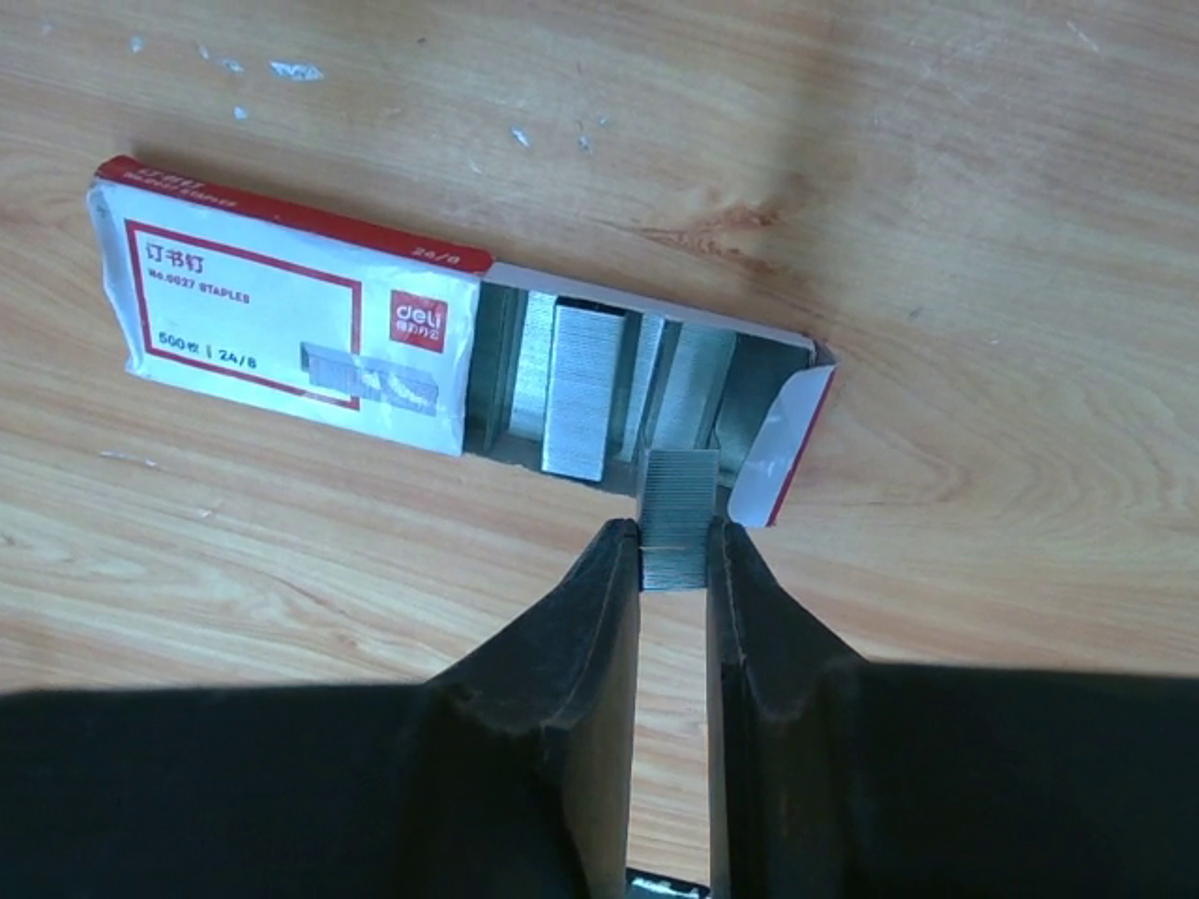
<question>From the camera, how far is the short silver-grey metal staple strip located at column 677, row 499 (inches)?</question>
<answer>5.3in</answer>
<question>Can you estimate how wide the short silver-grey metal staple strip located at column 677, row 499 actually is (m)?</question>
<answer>0.012m</answer>
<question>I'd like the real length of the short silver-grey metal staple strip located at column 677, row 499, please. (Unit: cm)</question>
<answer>2.5cm</answer>
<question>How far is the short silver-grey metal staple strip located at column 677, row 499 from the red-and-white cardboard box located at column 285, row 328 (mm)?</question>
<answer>77mm</answer>
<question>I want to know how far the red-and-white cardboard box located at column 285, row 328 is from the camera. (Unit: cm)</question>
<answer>14.4cm</answer>
